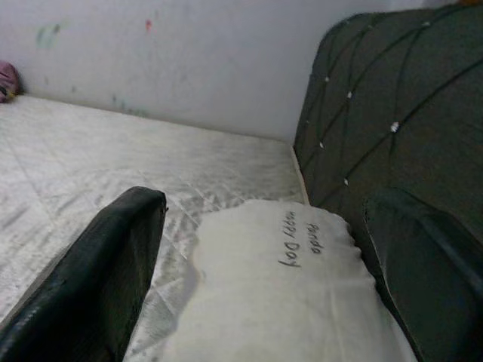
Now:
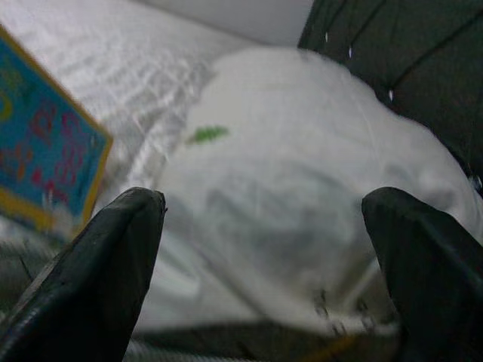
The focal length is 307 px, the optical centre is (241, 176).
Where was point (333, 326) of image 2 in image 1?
out of view
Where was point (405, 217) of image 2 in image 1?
on the gripper
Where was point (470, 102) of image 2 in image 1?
out of view
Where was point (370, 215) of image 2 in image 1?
on the gripper
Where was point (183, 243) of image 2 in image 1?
out of view
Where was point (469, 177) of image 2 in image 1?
out of view
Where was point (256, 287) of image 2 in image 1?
out of view
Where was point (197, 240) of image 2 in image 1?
out of view
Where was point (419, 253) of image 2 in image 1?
on the gripper
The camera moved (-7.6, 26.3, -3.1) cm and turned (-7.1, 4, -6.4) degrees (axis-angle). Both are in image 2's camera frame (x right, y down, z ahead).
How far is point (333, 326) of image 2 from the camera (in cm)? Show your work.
In image 1: out of view, so can't triangulate
Depth ≈ 29.2 cm
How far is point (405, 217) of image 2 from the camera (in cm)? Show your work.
In image 1: it moves with the camera, so can't triangulate
Depth ≈ 7.9 cm
